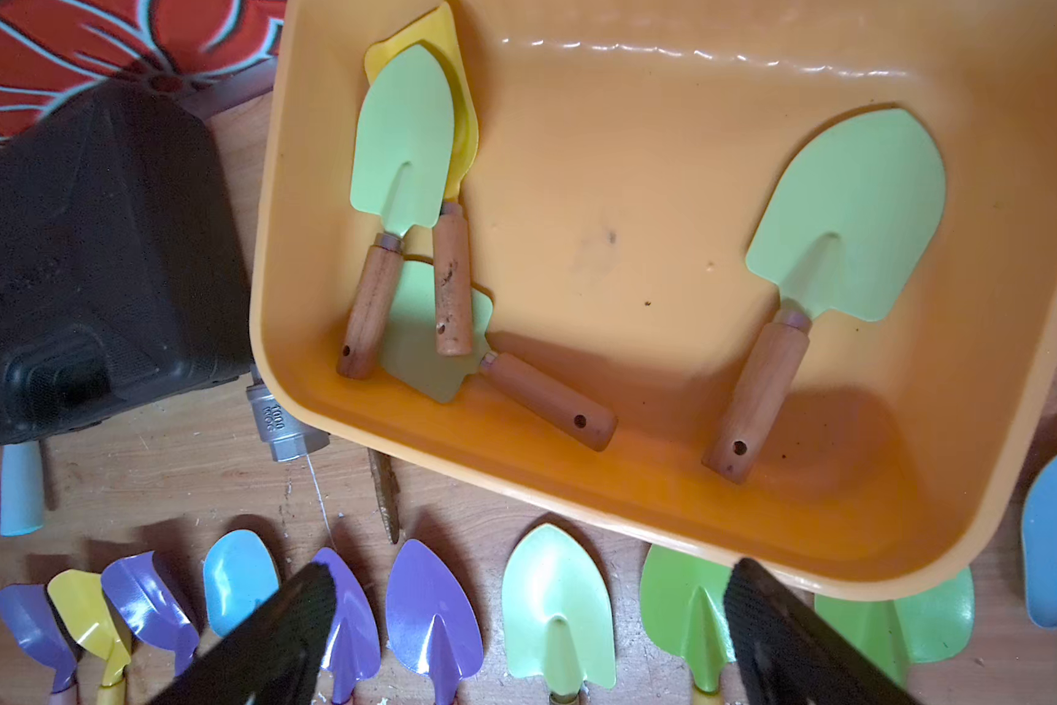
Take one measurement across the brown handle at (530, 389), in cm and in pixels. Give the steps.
True span ~ 8.9 cm
Endpoints: (481, 362), (611, 435)
Span in pixels = sqrt((611 - 481)**2 + (435 - 362)**2) = 149 px
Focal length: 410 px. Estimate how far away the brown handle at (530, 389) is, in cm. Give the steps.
Depth = focal length * true span / span in pixels = 410 * 8.9 / 149 = 24.5 cm
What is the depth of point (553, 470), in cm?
21.5
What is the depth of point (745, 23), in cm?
20.7
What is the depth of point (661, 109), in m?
0.236
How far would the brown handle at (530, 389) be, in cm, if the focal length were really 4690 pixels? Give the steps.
Depth = focal length * true span / span in pixels = 4690 * 8.9 / 149 = 280.1 cm
